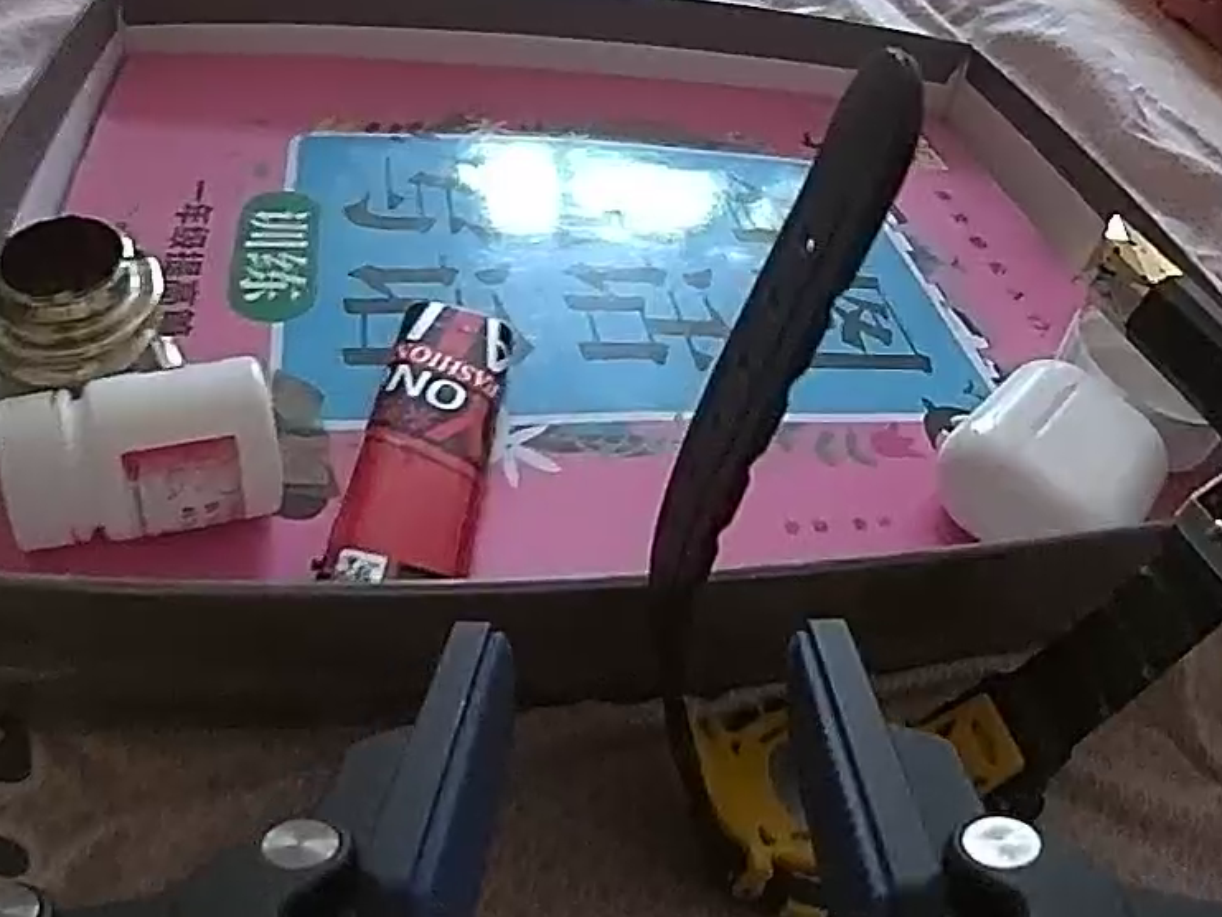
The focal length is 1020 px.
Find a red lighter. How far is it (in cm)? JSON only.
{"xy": [426, 451], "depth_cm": 17.2}
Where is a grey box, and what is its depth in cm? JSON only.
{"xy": [203, 607], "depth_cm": 12.1}
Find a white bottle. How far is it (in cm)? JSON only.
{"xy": [137, 467], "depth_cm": 14.2}
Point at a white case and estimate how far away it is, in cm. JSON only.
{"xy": [1052, 459], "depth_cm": 18.9}
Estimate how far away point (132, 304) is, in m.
0.157
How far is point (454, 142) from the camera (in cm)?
27.1
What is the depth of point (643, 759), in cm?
15.7
